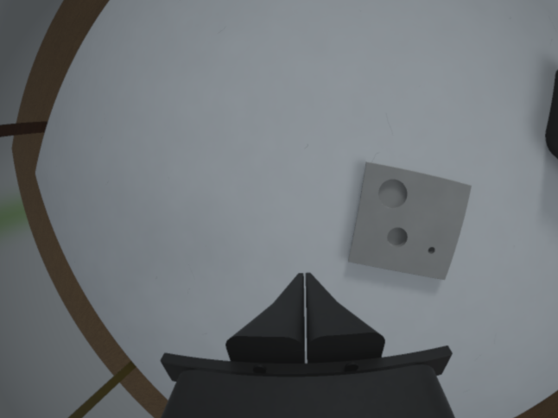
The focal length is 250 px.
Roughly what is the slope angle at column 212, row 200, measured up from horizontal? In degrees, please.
0

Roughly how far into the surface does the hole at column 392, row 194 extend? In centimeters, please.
0.4

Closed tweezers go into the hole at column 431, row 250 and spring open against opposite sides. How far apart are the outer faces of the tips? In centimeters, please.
0.7

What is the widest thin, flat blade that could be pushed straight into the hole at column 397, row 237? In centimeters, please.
1.9

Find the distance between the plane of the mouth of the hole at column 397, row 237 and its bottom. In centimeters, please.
0.7

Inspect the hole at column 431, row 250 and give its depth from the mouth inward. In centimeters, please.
0.6

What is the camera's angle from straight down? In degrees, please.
22

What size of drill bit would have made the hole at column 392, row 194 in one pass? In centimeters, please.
2.6

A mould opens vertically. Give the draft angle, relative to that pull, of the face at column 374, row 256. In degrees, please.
90

